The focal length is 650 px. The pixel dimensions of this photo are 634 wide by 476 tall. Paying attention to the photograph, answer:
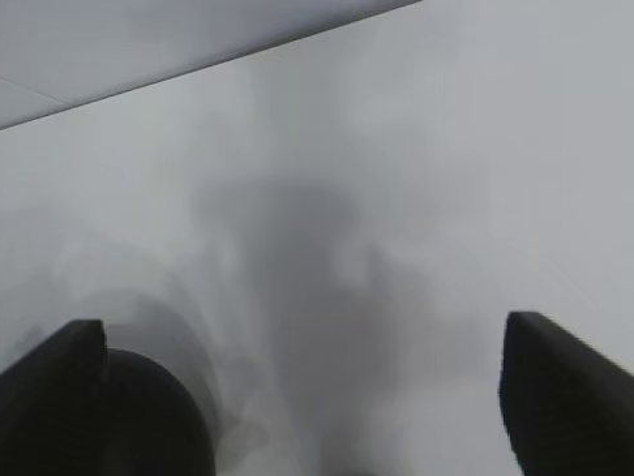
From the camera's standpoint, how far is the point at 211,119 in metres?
0.478

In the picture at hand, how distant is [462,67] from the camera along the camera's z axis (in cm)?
39.7

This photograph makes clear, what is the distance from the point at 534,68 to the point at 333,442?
243 mm

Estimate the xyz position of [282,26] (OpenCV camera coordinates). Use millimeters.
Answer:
(-25, -153, 462)

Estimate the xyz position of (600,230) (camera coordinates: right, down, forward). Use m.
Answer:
(0.145, -0.005, 0.344)

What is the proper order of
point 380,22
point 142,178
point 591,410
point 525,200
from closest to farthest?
point 591,410 → point 525,200 → point 380,22 → point 142,178

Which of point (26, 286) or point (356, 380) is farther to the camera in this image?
point (26, 286)

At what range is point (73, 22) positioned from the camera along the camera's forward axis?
43.8cm

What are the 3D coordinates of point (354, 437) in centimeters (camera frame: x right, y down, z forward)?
(2.0, 11.1, 37.9)

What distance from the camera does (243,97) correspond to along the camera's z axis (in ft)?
1.537

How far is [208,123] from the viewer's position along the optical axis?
478mm

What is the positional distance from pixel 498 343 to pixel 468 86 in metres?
0.151

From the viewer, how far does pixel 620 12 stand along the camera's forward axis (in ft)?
1.188

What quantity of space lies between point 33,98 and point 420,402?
0.400 m

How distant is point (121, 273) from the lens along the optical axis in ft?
1.585

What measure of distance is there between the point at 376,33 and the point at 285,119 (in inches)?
3.32

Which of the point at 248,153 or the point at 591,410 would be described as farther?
the point at 248,153

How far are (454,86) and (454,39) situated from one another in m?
0.032

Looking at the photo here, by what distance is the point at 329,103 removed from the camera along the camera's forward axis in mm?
434

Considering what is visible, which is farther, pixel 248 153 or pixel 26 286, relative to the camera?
pixel 26 286

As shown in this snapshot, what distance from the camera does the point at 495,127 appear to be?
0.380 m

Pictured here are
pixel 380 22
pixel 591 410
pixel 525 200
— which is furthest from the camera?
pixel 380 22

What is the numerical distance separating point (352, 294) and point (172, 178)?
173 mm
